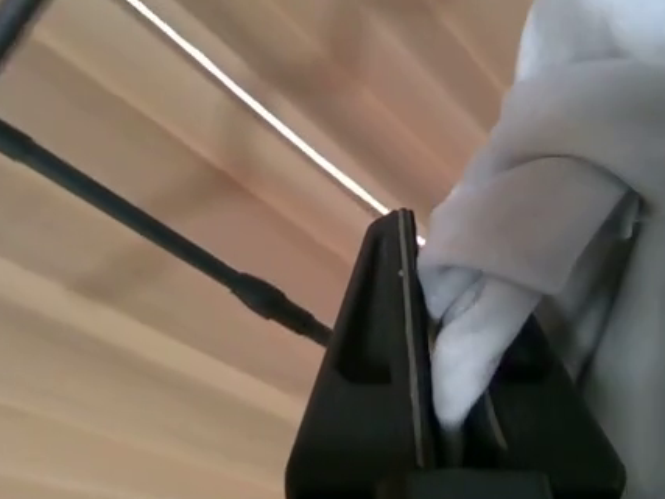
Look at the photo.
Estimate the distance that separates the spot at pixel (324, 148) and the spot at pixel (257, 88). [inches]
around 4.8 inches
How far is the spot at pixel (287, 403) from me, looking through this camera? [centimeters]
around 101.2 centimeters
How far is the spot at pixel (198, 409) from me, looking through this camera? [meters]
around 0.984 meters
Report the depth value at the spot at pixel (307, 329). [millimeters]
around 565 millimeters
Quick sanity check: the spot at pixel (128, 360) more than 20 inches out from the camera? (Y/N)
Y
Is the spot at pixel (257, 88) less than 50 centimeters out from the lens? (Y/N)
N
